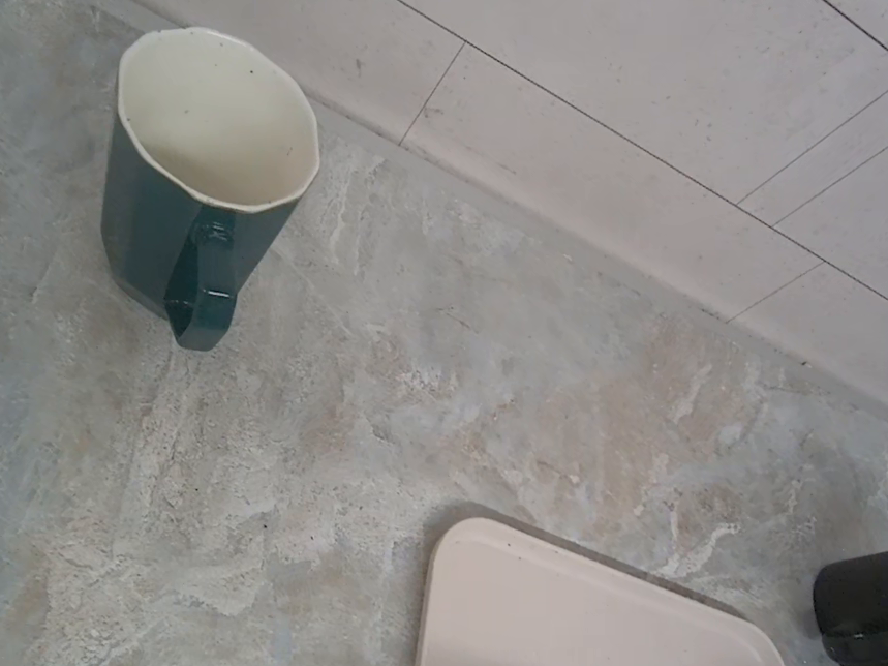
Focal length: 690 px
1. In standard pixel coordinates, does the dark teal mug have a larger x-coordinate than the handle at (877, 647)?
no
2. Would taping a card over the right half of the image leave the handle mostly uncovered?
no
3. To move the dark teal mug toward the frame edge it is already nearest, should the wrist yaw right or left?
right
